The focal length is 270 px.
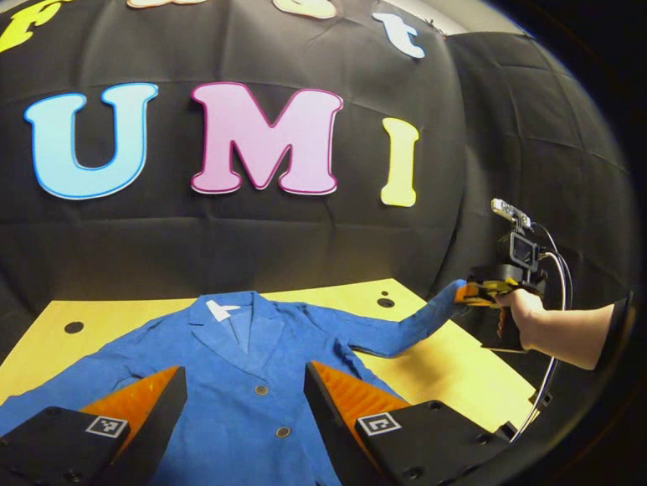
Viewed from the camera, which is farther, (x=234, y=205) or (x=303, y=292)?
(x=303, y=292)

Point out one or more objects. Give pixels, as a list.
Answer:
- pale wooden tabletop [459, 368]

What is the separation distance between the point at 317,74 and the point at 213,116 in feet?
0.99

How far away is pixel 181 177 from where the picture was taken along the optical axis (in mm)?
526

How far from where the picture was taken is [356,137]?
2.204 ft

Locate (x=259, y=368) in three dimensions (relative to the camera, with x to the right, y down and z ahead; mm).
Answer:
(-101, 251, 417)

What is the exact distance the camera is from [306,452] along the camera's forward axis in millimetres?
257

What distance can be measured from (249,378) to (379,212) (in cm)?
63.0

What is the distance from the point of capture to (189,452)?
220 millimetres

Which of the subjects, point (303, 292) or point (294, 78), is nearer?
point (294, 78)

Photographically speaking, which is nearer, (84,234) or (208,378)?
(208,378)

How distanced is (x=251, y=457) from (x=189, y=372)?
8.26 inches

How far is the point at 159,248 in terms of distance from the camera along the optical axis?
0.56 meters

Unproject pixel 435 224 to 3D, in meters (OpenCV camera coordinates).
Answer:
(0.448, -0.082, 0.989)

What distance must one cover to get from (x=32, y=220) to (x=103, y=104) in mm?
381

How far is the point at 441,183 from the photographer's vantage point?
3.052 ft

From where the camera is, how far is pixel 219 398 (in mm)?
331

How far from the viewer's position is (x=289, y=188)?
647mm
